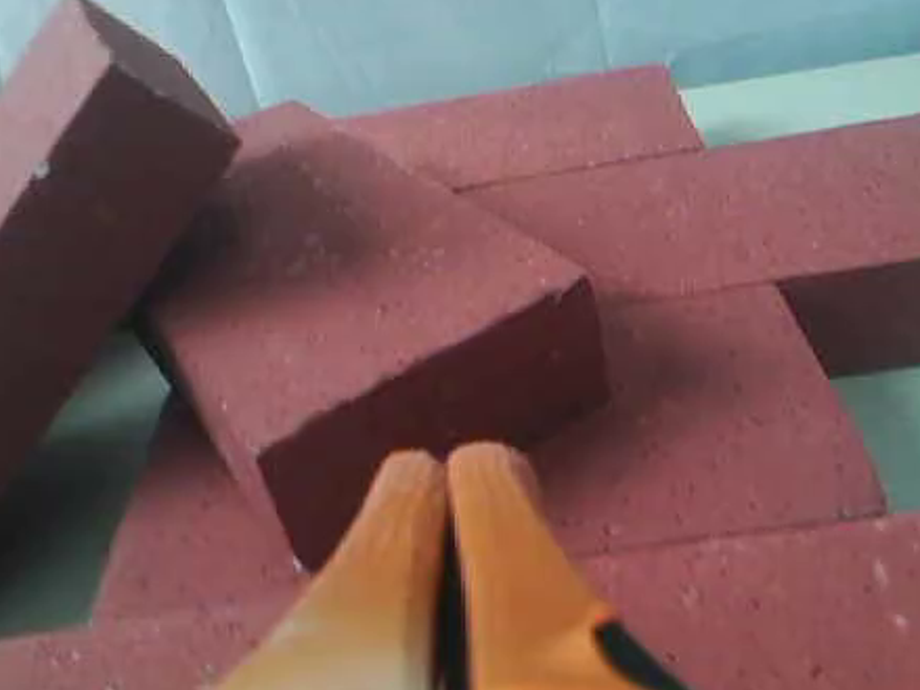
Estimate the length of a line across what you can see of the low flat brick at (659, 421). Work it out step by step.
Physical size ≈ 9.0 cm
Opposite edges: (553, 436), (838, 396)
Size in pixels = √((838 − 553)² + (436 − 396)²) = 288 px
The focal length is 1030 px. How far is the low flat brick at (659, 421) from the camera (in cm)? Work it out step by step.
Depth = focal length × physical size / size in pixels = 1030 × 9.0 / 288 = 32.2 cm
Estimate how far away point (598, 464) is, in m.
0.320
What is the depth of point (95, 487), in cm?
43.0
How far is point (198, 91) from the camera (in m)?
0.379
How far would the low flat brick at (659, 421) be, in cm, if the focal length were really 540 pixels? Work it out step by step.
Depth = focal length × physical size / size in pixels = 540 × 9.0 / 288 = 16.9 cm
